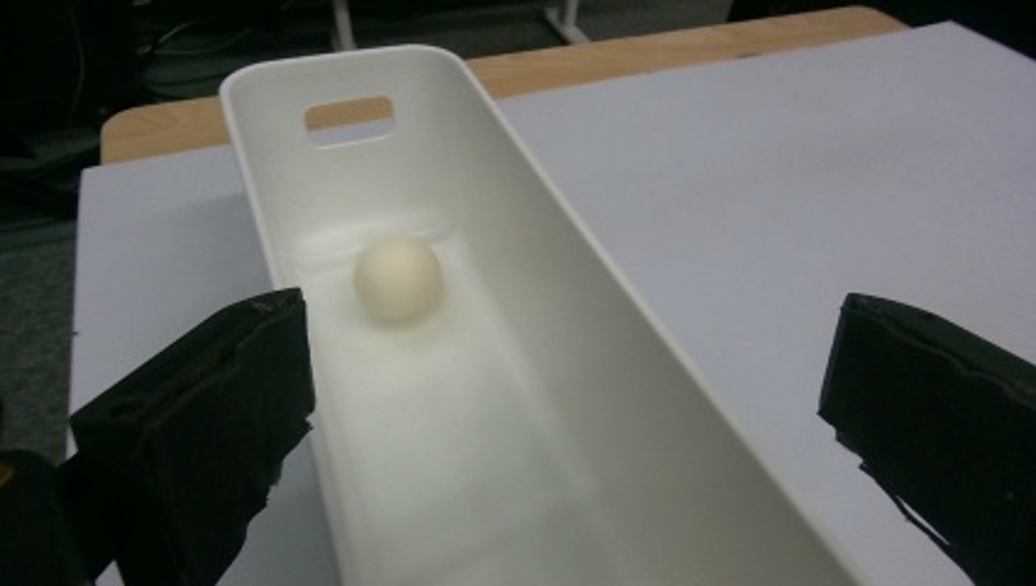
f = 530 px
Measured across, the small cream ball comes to 4.0 cm.
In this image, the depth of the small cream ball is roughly 23.7 cm.
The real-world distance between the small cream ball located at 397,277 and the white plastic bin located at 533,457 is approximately 9.8 cm.
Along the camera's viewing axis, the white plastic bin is 21.6 cm out.
